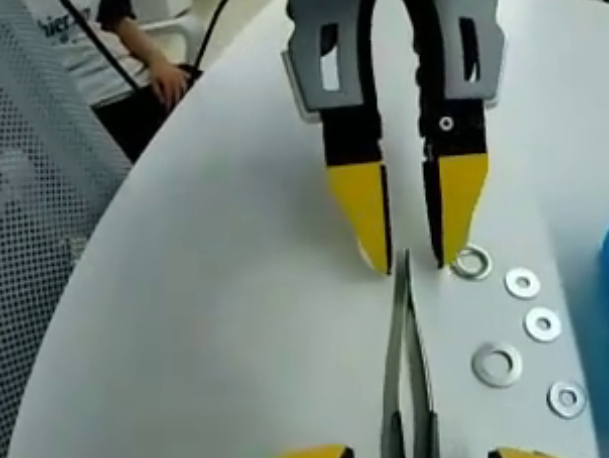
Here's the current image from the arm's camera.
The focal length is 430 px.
The point at column 438, row 5 is it farther from camera than the point at column 249, row 335?
No.
Along the viewing direction, how far away is the point at column 482, row 400?
The picture puts the point at column 482, row 400 at a depth of 134mm.
Is the point at column 117, row 452 less than 68mm out from the lens?
No.
